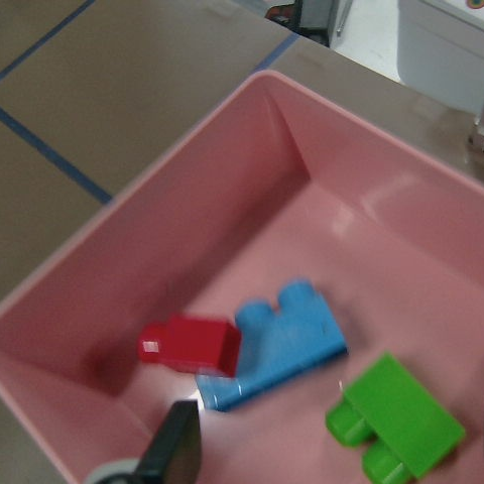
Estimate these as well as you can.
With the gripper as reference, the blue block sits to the left.
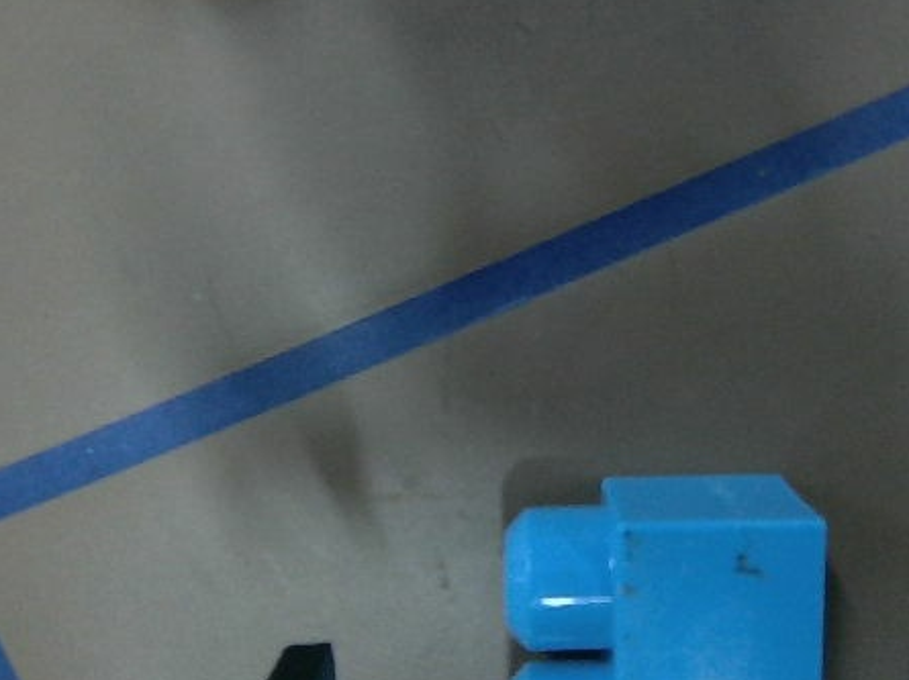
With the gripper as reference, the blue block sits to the right.
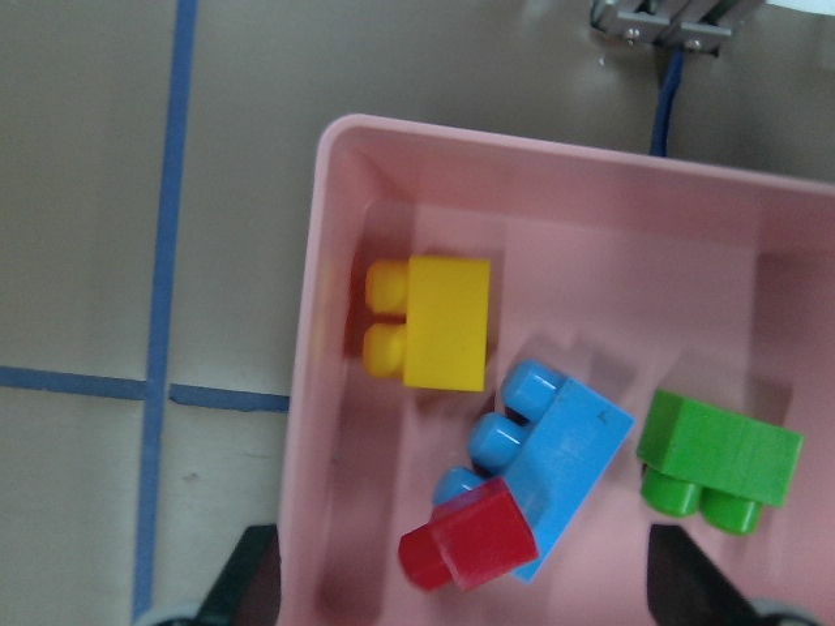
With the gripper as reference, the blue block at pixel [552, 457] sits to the right.
